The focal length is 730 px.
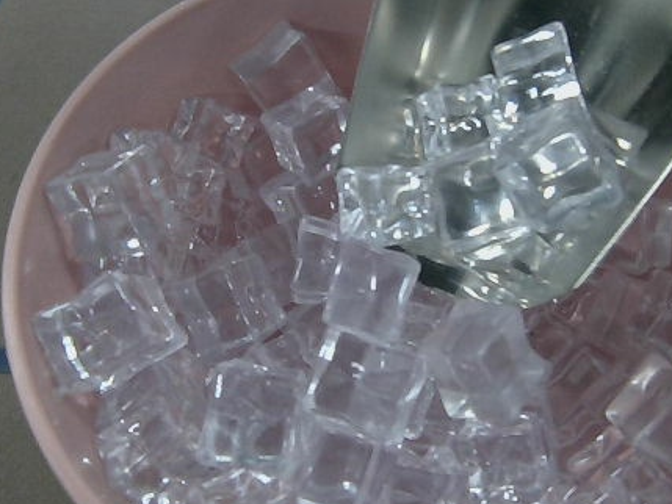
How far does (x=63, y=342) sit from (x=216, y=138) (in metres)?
0.088

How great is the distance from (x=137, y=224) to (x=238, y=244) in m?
0.031

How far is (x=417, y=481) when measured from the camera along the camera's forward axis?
18.4 cm

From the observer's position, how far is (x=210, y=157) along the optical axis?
234 mm

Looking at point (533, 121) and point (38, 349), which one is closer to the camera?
point (38, 349)

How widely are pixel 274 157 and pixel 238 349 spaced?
0.066 metres

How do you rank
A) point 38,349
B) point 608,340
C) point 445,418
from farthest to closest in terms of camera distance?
point 608,340 > point 445,418 > point 38,349

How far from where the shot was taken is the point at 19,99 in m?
0.331

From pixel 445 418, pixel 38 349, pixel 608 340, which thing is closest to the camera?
pixel 38 349

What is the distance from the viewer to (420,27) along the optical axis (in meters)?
0.218

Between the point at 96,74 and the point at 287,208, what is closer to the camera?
the point at 96,74

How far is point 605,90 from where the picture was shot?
7.91 inches

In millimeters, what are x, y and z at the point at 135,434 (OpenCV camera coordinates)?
(-47, 43, 173)

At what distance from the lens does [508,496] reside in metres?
0.185

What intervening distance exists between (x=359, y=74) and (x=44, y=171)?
0.318ft

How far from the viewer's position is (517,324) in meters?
0.195

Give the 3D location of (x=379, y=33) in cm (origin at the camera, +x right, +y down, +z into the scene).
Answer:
(1.3, -6.6, 22.1)

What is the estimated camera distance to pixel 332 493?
0.177 metres

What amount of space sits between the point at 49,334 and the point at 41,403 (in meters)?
0.023

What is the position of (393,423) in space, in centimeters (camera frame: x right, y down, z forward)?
(1.5, 4.4, 18.4)

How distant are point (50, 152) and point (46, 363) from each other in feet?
0.189

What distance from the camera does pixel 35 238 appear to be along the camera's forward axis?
181 mm
